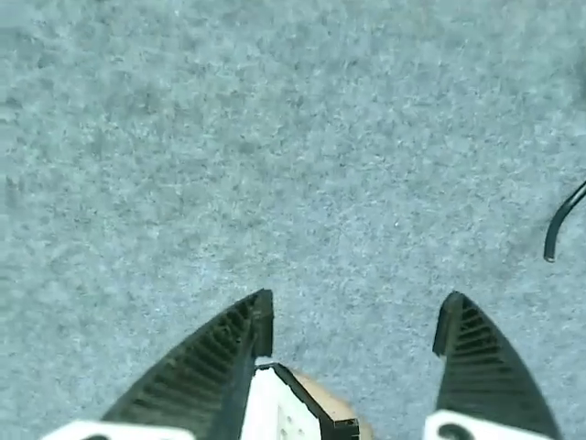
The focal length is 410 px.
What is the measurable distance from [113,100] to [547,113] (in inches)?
8.89

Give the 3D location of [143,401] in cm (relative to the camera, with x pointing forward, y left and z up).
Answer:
(8.2, 3.2, -3.6)

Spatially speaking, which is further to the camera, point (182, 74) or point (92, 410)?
point (92, 410)

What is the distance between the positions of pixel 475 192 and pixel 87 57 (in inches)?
8.40

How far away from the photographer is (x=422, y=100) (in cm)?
21.6

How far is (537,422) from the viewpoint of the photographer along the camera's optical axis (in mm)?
77

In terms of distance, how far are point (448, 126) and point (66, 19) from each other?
0.200 meters

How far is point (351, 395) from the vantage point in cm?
24.8

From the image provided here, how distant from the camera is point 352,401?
0.249 metres

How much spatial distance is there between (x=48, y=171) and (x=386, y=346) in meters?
0.209

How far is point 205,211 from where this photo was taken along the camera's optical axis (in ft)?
0.732

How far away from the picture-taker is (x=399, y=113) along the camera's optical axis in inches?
8.52

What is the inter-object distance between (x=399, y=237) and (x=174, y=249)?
124 mm

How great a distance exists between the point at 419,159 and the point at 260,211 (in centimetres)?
9.0

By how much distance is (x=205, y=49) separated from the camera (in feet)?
0.682

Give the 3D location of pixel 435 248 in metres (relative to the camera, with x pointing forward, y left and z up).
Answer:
(0.231, -0.074, -0.016)

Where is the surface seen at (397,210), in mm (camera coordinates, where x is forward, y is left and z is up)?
(226, -52, 6)

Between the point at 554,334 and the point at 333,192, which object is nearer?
the point at 333,192

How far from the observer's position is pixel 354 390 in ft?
0.812

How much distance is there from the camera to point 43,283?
0.750 feet

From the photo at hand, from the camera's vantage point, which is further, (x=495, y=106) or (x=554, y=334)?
(x=554, y=334)
